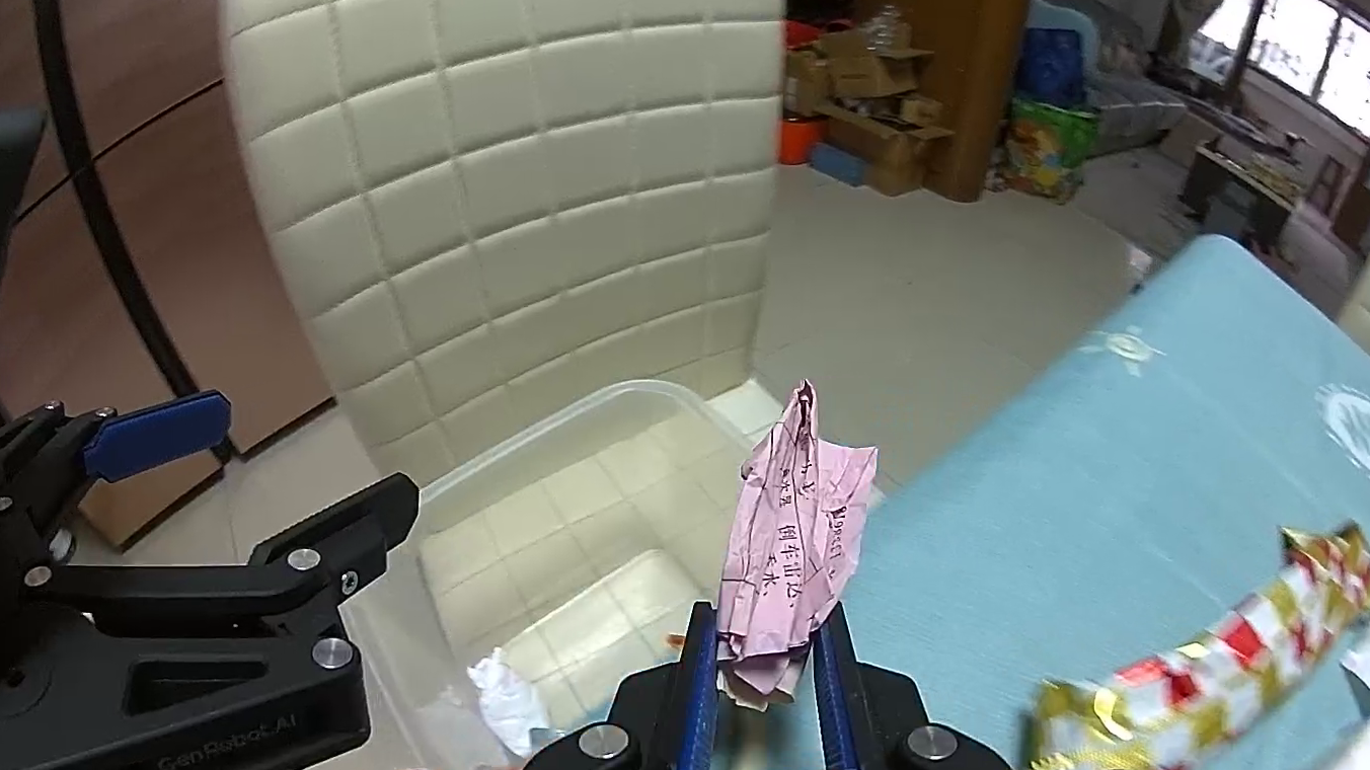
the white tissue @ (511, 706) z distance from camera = 39.9 cm.
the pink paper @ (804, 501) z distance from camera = 12.4 cm.
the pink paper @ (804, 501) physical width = 2.6 cm.
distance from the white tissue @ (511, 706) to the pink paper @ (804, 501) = 36.9 cm.
